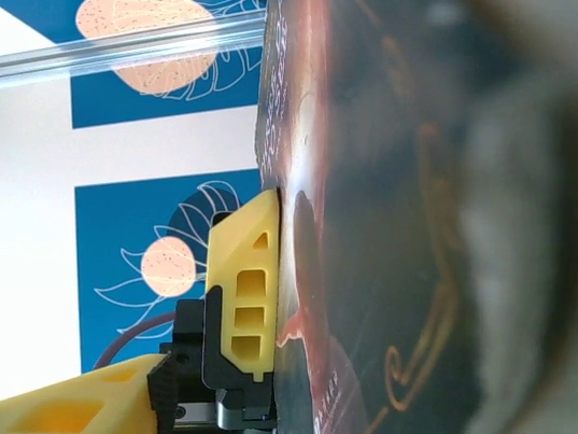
### Along the viewing direction, how far away is the spot at 26,110?
Options: 1122 mm | 512 mm | 758 mm
758 mm

### I need to know which is nearer the camera, the spot at 24,181 or the spot at 225,233.
Options: the spot at 24,181 | the spot at 225,233
the spot at 225,233

### Find the depth of the spot at 88,201.
Options: 311 mm | 1115 mm | 729 mm | 476 mm
729 mm

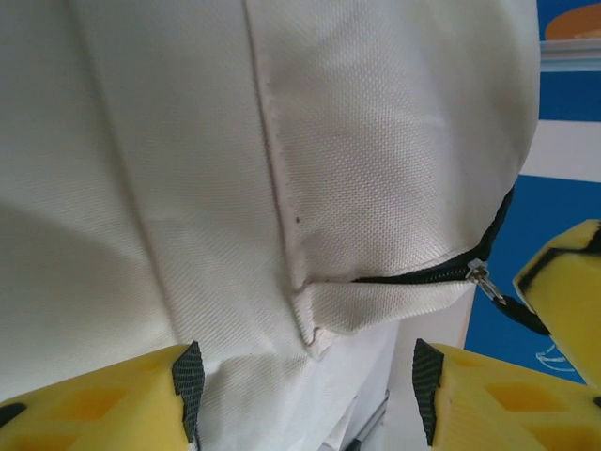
### Along the viewing direction, how far away is the spot at 165,403?
Options: 72 mm | 161 mm | 108 mm
72 mm

### I need to know which is nearer the camera, the spot at 532,366 or the spot at 514,391.
Options: the spot at 514,391 | the spot at 532,366
the spot at 514,391

### Find the depth of the spot at 182,375.
Options: 173 mm | 38 mm | 81 mm
81 mm

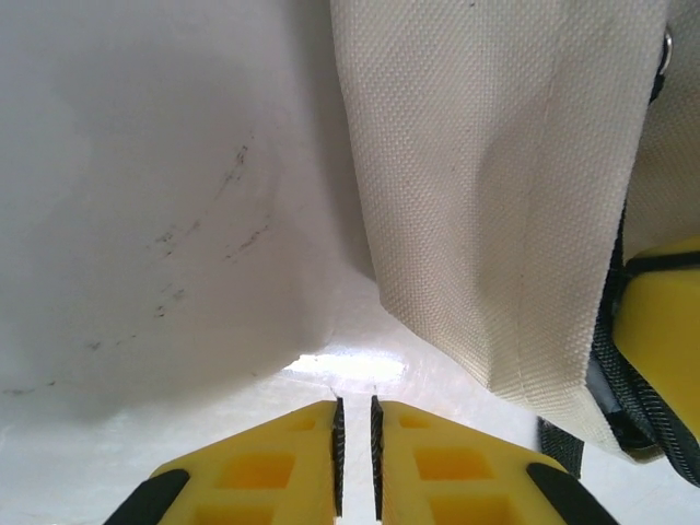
### Along the viewing direction, how far away is the spot at 2,208?
Options: 73 mm | 129 mm
73 mm

### I need to know which is nearer the camera, the spot at 620,447 or the spot at 429,361.
Options: the spot at 620,447 | the spot at 429,361
the spot at 620,447

### Find the depth of the spot at 629,506.
Options: 407 mm | 188 mm
188 mm

